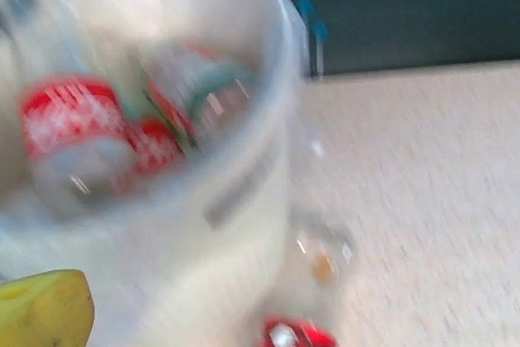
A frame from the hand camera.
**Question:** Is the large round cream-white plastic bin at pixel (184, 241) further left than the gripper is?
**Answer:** yep

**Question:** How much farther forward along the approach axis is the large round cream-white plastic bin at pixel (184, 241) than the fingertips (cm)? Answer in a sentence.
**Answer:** The forward distance from the fingertips along the gripper's axis to the large round cream-white plastic bin at pixel (184, 241) is 12.2 cm.

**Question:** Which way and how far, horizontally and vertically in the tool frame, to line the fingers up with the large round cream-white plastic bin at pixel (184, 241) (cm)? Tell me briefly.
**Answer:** Go 6.9 cm to the left and 9.3 cm down.

